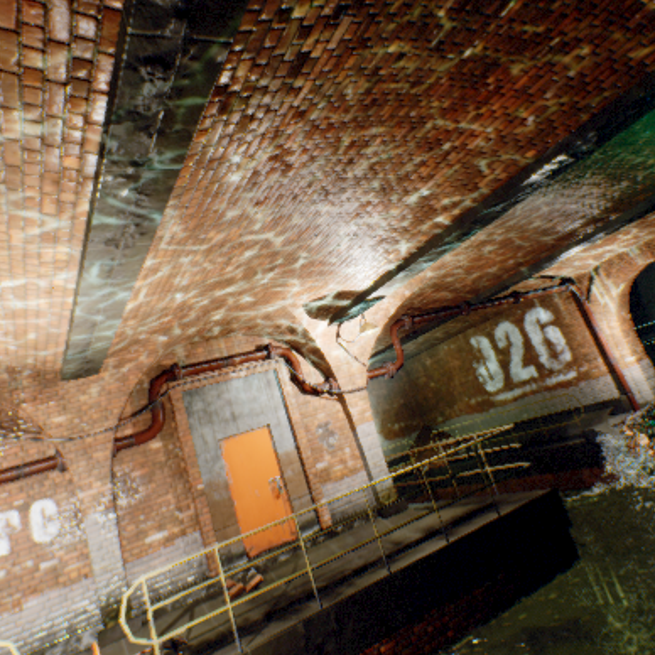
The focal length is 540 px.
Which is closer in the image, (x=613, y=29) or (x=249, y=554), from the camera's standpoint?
(x=613, y=29)

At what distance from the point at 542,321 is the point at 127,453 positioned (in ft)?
46.4

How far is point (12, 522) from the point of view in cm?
878

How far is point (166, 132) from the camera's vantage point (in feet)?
11.2

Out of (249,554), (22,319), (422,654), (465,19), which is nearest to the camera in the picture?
(465,19)

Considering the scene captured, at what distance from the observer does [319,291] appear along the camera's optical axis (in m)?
9.65

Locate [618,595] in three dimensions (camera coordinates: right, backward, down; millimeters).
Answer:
(7884, -15786, 7105)

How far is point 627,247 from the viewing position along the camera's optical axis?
15.3m

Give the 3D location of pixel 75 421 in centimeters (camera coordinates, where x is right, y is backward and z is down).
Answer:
(-416, -906, 147)

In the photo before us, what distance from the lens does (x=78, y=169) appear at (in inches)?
149

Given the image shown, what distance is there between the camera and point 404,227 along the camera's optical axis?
302 inches

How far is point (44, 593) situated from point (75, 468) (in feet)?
5.89

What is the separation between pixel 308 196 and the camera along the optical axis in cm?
613

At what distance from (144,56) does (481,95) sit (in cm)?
354

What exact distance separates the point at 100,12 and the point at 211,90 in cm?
76

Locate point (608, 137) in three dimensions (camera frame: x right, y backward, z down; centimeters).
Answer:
(323, -604, -221)

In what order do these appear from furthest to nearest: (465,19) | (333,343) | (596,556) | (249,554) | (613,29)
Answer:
(596,556), (333,343), (249,554), (613,29), (465,19)

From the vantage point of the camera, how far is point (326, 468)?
11423 millimetres

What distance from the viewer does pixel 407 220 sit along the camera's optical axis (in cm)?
747

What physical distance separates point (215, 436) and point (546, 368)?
12735mm

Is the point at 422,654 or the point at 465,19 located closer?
the point at 465,19

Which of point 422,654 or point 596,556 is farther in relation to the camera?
point 596,556

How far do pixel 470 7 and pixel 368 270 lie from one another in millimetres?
5384
